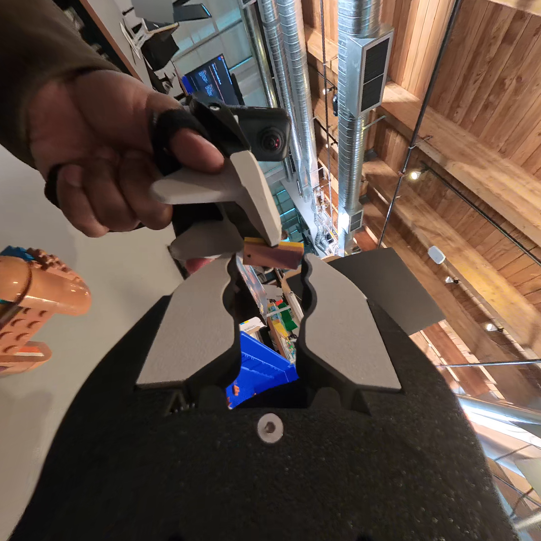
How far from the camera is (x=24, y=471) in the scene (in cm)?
12.9

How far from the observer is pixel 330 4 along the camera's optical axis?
11.081 ft

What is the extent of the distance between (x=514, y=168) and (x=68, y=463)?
333.2 centimetres

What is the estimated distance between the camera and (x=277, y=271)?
171.80 inches

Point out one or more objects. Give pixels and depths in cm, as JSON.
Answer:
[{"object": "brown sleeve", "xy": [44, 44], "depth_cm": 13.7}]

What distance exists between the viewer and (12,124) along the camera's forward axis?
14.1 centimetres

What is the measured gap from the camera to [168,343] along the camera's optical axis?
0.238 feet

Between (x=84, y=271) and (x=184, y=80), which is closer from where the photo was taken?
(x=84, y=271)

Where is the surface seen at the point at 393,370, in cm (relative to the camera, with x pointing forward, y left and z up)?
(6.7, -3.6, -2.9)

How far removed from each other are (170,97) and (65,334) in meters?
0.196

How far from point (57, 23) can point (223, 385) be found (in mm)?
242

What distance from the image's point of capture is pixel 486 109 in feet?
7.171

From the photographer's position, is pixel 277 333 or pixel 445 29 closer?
pixel 277 333

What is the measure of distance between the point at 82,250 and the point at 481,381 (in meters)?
6.236

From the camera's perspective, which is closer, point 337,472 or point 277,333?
point 337,472

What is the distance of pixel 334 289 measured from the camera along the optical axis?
0.099 m

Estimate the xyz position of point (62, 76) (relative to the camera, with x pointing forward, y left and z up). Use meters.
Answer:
(0.141, 0.130, 0.121)

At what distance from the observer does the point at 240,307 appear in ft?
2.022
